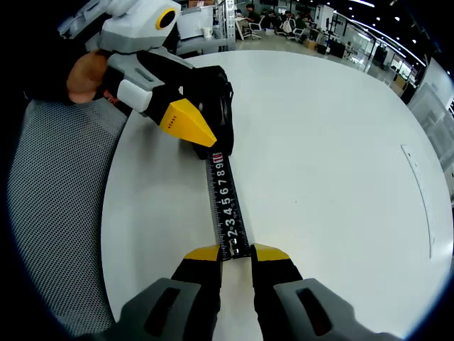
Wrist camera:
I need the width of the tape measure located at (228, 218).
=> Best guess: 0.9 inches.
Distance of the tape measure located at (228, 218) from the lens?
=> Depth: 4.6 inches.
